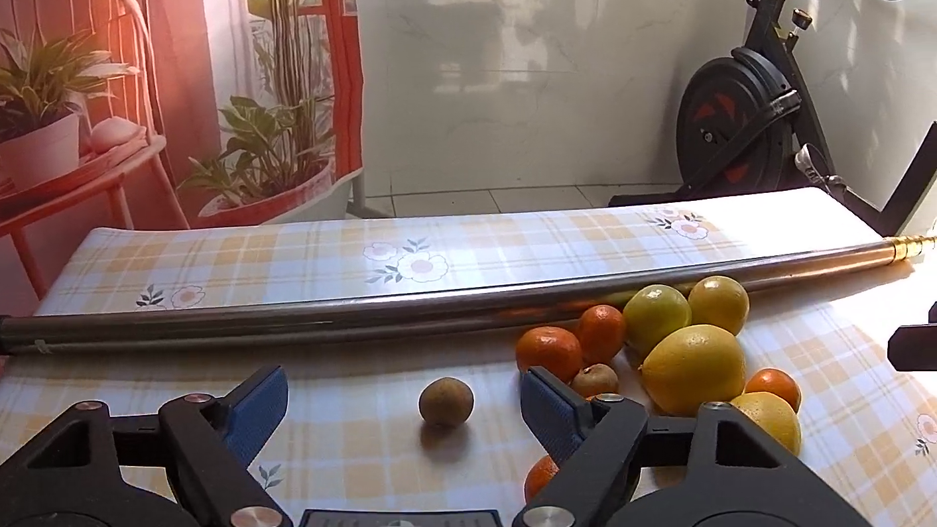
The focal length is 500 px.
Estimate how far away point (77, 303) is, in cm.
34.0
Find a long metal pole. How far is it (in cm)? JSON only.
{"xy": [376, 317], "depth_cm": 29.9}
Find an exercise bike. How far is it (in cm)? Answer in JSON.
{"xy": [748, 123], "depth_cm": 98.3}
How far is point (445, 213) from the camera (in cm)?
141.9
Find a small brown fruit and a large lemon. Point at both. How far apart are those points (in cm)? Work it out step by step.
Small brown fruit: pixel (445, 402), depth: about 24.8 cm
Large lemon: pixel (696, 365), depth: about 22.6 cm
Difference in the image plane: about 13.5 cm
Depth difference = 24.8 - 22.6 = 2.2 cm
Total distance = sqrt(difference in the image plane^2 + depth difference^2) = sqrt(13.5^2 + 2.2^2) = 13.7 cm
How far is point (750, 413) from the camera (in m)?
0.190
